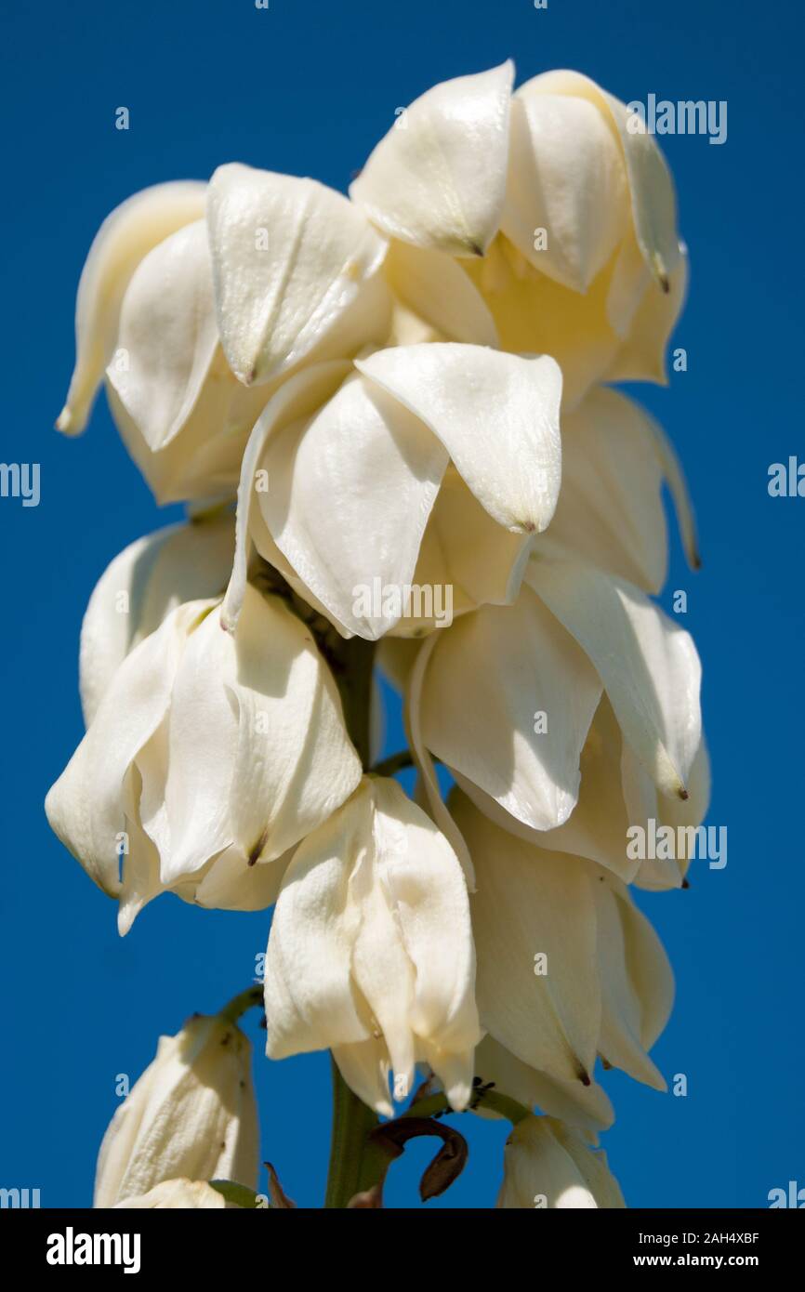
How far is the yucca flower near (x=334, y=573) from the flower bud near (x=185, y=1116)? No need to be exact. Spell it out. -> ninety-seven millimetres
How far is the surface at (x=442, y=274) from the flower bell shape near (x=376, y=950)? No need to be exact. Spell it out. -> one hundred eleven millimetres
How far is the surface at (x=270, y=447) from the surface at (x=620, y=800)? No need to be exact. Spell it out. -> seventy-nine millimetres
